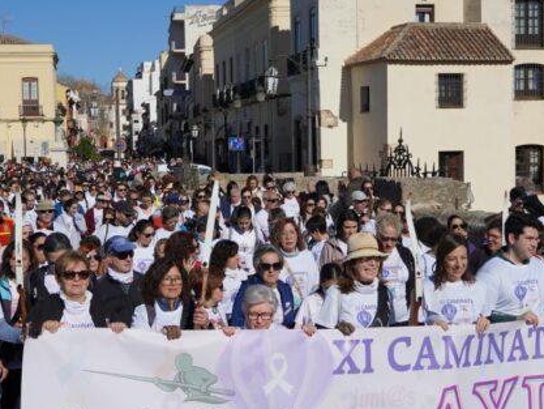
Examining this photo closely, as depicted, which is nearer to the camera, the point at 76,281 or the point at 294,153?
the point at 76,281

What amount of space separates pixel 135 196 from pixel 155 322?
1228cm

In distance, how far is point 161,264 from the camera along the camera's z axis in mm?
6946

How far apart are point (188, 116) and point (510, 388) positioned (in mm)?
73360

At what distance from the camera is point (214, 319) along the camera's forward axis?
7.26m

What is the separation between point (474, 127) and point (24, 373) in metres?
34.0

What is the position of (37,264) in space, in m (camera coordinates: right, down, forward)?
(-2.03, 0.52, 9.78)

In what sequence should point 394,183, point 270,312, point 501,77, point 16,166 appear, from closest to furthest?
point 270,312
point 394,183
point 501,77
point 16,166

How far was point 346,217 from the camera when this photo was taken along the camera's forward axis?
11039 millimetres

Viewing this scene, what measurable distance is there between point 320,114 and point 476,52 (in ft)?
19.1

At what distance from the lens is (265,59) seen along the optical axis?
51405 mm

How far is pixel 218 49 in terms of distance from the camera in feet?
207

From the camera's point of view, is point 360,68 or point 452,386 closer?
point 452,386

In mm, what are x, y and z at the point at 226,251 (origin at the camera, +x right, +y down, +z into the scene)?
(-335, 344, 8331)

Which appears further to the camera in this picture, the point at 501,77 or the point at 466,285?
the point at 501,77

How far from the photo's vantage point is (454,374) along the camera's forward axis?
6737 millimetres

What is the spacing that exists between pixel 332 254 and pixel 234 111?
4772cm

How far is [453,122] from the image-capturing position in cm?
3861

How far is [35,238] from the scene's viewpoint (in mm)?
10732

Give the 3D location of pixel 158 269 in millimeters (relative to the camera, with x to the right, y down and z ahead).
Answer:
(-690, 396, 6890)

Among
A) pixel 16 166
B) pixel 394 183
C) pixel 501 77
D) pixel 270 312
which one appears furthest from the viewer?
pixel 16 166

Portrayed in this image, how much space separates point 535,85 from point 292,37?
9.41 meters

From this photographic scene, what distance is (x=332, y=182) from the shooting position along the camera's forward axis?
2891cm
